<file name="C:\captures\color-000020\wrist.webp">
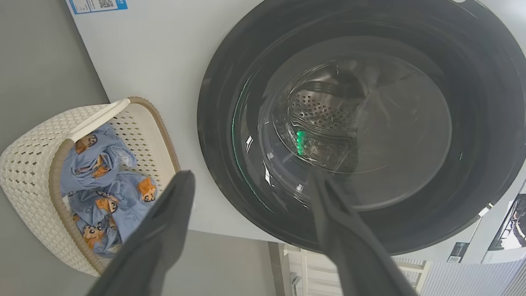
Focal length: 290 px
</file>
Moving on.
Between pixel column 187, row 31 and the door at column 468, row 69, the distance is 14.3 inches.
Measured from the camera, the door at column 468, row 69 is 13.0 inches away.
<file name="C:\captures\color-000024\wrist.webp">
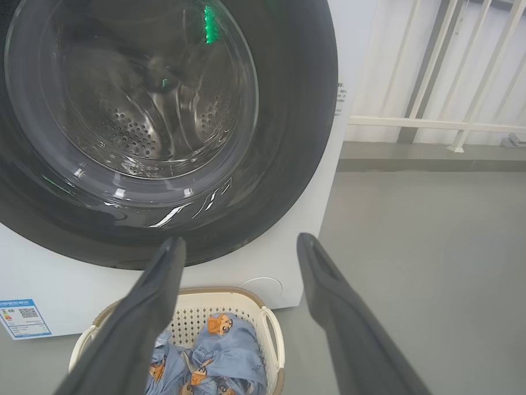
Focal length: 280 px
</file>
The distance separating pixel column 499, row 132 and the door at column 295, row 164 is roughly 61.3 inches.
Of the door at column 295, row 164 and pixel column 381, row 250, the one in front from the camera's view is the door at column 295, row 164.
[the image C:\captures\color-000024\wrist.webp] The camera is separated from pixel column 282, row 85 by 13.3 inches.
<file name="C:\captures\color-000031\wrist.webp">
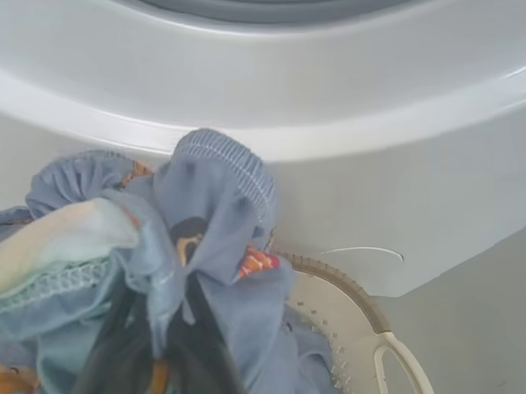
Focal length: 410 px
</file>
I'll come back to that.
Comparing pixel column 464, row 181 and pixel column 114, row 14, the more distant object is pixel column 464, row 181.
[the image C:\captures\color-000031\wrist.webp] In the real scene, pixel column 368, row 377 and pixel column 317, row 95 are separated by 8.4 inches, point to point.
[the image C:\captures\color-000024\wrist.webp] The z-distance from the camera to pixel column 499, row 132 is 55.9 inches.
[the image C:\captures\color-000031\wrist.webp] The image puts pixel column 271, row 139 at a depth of 9.4 inches.
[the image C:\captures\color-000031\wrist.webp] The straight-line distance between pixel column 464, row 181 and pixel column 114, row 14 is 8.8 inches.
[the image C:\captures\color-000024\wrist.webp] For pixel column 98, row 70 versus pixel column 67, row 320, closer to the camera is pixel column 98, row 70.
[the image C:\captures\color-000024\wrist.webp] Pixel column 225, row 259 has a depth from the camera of 19.9 inches.
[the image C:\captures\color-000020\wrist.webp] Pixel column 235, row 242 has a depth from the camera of 49.0 inches.
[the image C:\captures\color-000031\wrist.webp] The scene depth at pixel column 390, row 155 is 9.8 inches.
